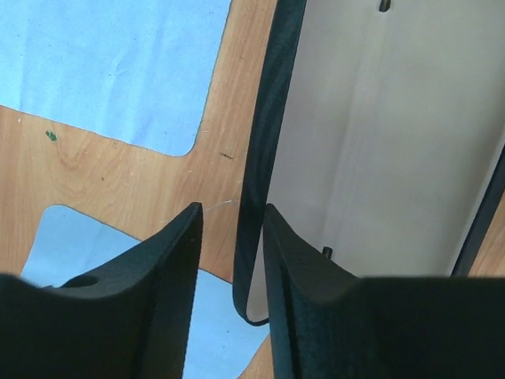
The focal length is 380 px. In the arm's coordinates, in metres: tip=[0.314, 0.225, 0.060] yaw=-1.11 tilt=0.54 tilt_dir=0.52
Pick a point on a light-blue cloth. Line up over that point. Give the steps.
Light-blue cloth: pixel (73, 36)
Spot straight below the gripper: (237, 175)
Gap right in the image ≈ -0.074 m
Gap up in the image ≈ 0.066 m
Image right, in the arm's axes = (cos(yaw), sin(yaw)) = (cos(-1.11), sin(-1.11)) = (0.445, -0.896)
Image up, in the arm's axes = (-sin(yaw), cos(yaw)) = (0.896, 0.445)
Move = gap right × image right + gap up × image up = -0.074 × (0.445, -0.896) + 0.066 × (0.896, 0.445) = (0.026, 0.096) m
Target = tip + move = (0.314, 0.225) + (0.026, 0.096) = (0.340, 0.321) m
Distance to move = √(0.026² + 0.096²) = 0.099 m
Already lined up (within 0.02 m)? 0.099 ≥ 0.02, so no
